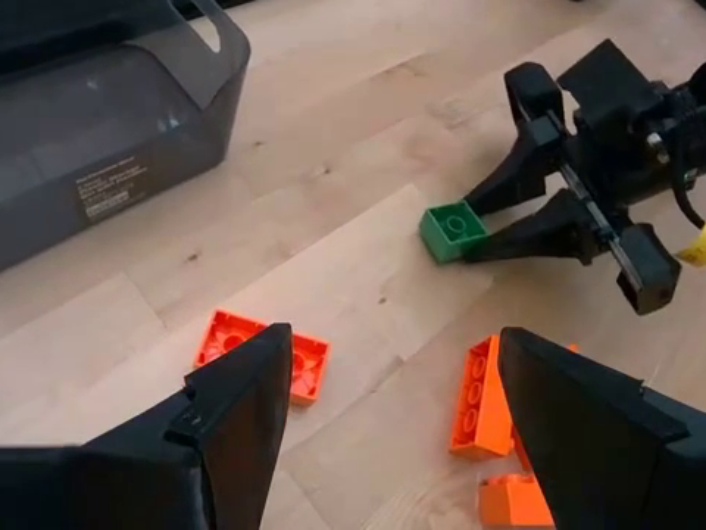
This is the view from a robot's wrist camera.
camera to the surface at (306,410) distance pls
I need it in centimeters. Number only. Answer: 26.4
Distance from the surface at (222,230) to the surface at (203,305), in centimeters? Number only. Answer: 5.1
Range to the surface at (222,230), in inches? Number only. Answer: 11.8
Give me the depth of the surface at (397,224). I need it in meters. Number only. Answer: 0.334
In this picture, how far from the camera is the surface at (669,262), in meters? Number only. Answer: 0.249
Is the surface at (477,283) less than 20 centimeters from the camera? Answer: no
